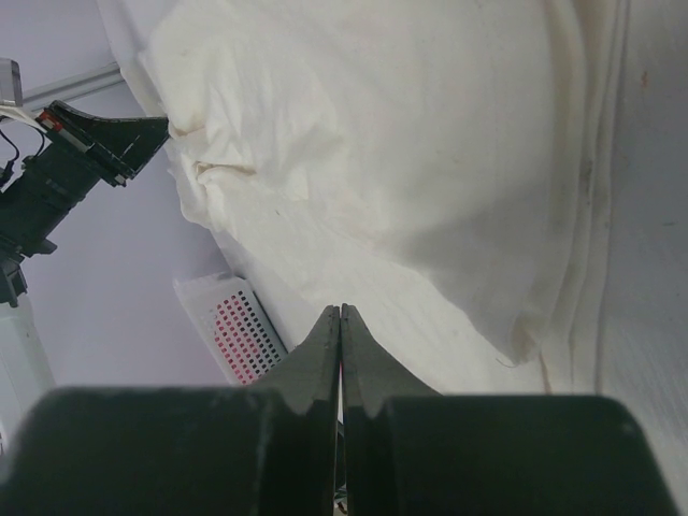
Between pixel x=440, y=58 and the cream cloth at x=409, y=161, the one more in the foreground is pixel x=440, y=58.
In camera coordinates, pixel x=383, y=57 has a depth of 13.0 centimeters.
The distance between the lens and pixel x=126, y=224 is 83.2 centimeters.
